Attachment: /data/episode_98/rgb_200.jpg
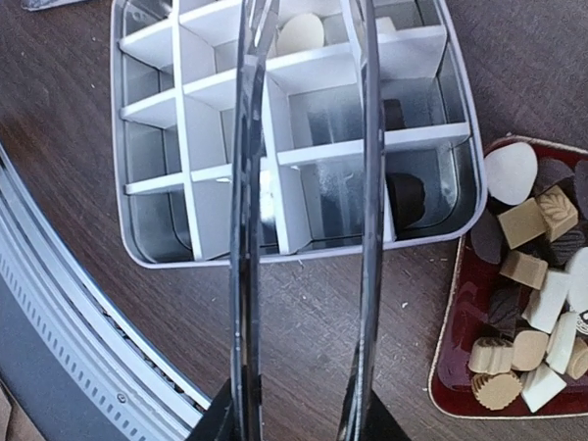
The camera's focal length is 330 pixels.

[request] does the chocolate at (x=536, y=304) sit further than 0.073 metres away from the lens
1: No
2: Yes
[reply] 2
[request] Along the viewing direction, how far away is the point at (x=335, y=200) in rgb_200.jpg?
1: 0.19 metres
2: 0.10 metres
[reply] 1
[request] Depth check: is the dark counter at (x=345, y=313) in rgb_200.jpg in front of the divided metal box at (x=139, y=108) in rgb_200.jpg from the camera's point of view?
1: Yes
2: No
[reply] 2
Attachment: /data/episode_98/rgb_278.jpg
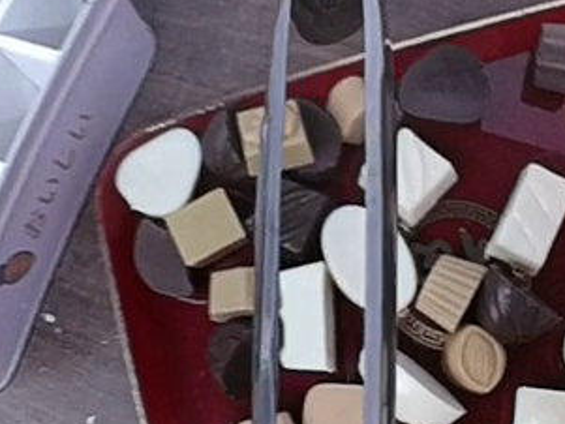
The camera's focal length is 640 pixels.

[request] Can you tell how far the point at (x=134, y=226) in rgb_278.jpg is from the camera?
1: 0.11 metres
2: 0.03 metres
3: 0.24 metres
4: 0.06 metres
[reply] 3
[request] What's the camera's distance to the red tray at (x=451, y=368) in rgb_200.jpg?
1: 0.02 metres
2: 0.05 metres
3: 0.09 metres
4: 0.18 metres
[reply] 4
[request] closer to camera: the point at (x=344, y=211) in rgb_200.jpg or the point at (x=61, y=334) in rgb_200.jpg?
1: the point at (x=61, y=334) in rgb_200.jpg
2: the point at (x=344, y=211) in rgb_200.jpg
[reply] 2
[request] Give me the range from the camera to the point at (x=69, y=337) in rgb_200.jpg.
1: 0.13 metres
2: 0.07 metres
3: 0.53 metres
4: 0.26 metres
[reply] 4
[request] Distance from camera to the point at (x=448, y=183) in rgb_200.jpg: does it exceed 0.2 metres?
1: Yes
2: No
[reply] 2
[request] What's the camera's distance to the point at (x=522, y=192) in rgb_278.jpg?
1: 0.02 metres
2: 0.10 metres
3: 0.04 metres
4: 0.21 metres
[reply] 4
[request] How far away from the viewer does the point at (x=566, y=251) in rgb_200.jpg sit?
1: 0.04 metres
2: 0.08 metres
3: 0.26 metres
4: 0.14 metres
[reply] 4
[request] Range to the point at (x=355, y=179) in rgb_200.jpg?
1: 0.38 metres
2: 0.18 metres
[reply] 2
